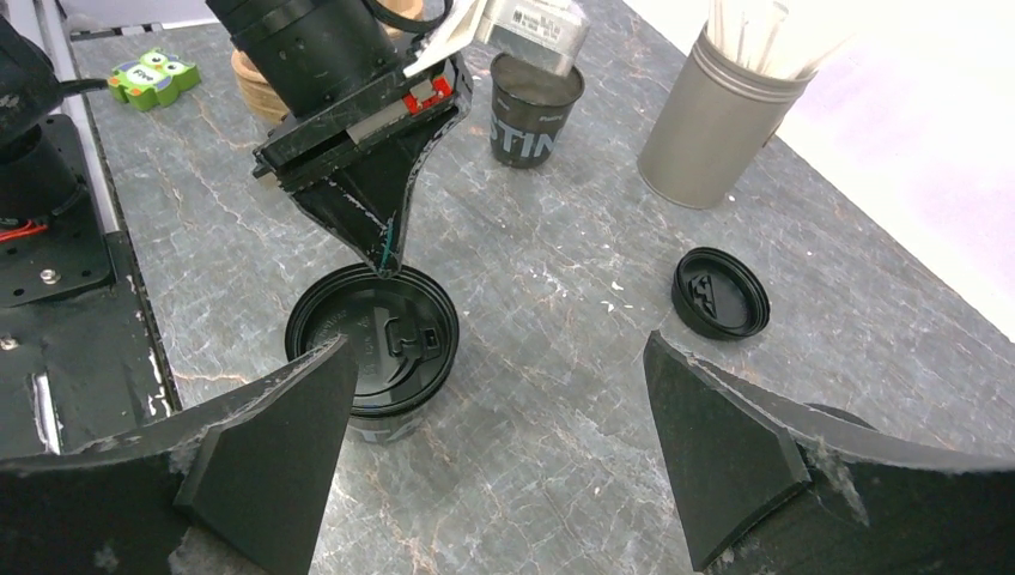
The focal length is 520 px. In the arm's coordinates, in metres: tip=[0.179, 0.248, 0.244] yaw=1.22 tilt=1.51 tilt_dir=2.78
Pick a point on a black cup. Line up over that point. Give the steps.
Black cup: pixel (538, 96)
Spot straight below the gripper: (440, 521)
Gap right in the image ≈ 0.061 m
Gap up in the image ≈ 0.364 m
Image right, in the arm's axes = (cos(yaw), sin(yaw)) = (cos(1.22), sin(1.22)) = (0.344, 0.939)
Image up, in the arm's axes = (-sin(yaw), cos(yaw)) = (-0.939, 0.344)
Move = gap right × image right + gap up × image up = 0.061 × (0.344, 0.939) + 0.364 × (-0.939, 0.344) = (-0.321, 0.182) m
New position = tip + move = (0.179, 0.248) + (-0.321, 0.182) = (-0.142, 0.430) m
Distance to move = √((-0.321)² + 0.182²) = 0.369 m
Already lined up (within 0.02 m)? 0.369 ≥ 0.02, so no
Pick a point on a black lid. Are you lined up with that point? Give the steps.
Black lid: pixel (721, 298)
Spot straight below the gripper: (440, 521)
Gap right in the image ≈ 0.241 m
Gap up in the image ≈ 0.196 m
Image right, in the arm's axes = (cos(yaw), sin(yaw)) = (cos(1.22), sin(1.22)) = (0.344, 0.939)
Image up, in the arm's axes = (-sin(yaw), cos(yaw)) = (-0.939, 0.344)
Move = gap right × image right + gap up × image up = 0.241 × (0.344, 0.939) + 0.196 × (-0.939, 0.344) = (-0.101, 0.294) m
New position = tip + move = (0.179, 0.248) + (-0.101, 0.294) = (0.078, 0.542) m
Distance to move = √((-0.101)² + 0.294²) = 0.311 m
Lined up (within 0.02 m)? 0.311 ≥ 0.02, so no
